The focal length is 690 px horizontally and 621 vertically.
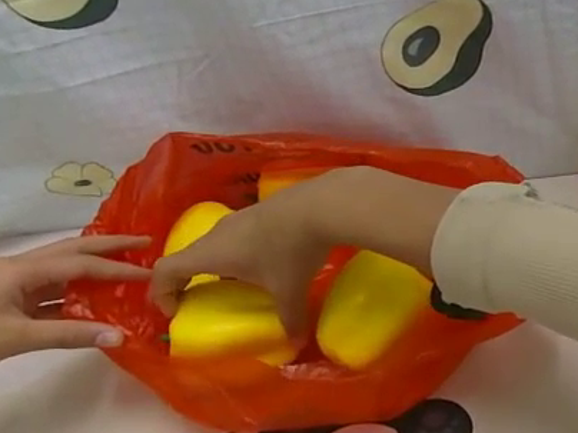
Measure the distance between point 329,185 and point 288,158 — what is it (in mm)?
163

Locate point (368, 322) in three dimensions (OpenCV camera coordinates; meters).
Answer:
(0.053, 0.078, 0.456)

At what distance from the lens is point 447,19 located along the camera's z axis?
0.491 m

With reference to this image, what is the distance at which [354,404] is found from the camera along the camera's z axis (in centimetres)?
41.4

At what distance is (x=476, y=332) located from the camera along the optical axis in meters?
0.386

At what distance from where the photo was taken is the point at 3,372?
1.835ft

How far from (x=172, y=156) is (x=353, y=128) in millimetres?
151

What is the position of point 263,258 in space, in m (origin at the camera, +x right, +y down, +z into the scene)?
(-0.014, 0.027, 0.416)

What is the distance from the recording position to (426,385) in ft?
1.379

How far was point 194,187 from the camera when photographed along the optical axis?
583mm

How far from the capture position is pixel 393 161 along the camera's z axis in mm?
466

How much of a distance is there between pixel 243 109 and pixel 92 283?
197mm

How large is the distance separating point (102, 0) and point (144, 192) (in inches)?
6.11

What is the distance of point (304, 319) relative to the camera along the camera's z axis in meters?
0.454

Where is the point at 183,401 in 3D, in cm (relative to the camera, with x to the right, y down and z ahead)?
(-6.3, 12.8, 45.9)

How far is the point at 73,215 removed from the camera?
674mm

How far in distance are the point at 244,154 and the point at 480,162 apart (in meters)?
0.205
